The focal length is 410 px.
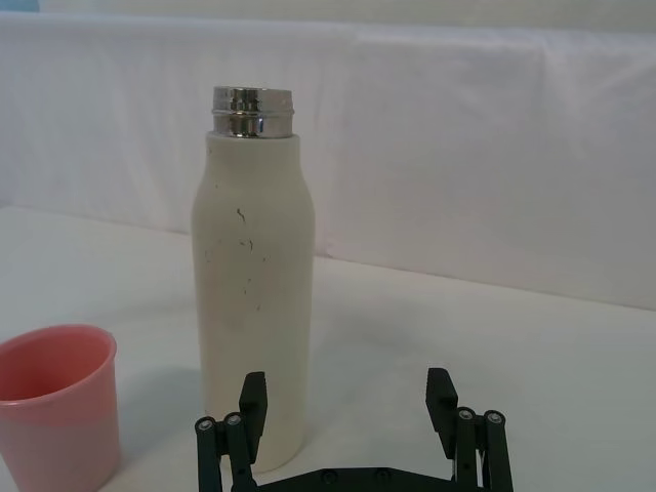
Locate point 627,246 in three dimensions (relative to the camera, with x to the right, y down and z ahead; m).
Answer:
(0.350, -0.007, 0.472)

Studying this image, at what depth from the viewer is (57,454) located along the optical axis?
0.689 ft

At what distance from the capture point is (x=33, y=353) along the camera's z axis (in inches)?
9.39

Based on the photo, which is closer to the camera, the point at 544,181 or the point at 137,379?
the point at 137,379

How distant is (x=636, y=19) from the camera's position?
1.432 feet

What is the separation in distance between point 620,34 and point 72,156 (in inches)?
28.98

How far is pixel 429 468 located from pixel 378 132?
371 millimetres

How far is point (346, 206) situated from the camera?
0.541 meters

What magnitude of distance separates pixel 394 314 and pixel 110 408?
0.295 meters

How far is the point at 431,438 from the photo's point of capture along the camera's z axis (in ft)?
0.940

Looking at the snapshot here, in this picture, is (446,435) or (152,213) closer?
(446,435)

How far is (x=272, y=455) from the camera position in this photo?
25.3 centimetres

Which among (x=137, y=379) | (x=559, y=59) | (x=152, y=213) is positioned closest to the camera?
(x=137, y=379)

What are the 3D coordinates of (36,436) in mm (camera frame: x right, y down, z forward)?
(-148, 92, 200)

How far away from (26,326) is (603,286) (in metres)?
0.643

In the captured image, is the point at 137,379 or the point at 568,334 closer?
the point at 137,379

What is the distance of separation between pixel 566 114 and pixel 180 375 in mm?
472

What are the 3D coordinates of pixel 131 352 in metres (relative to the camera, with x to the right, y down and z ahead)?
(-0.180, 0.090, 0.361)

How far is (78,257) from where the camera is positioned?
0.542 metres

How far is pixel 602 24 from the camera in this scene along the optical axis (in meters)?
0.443

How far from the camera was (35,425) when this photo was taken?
19.7 cm

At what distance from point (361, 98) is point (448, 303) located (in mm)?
267

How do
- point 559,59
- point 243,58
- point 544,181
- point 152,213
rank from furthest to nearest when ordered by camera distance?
point 152,213 > point 243,58 > point 544,181 > point 559,59
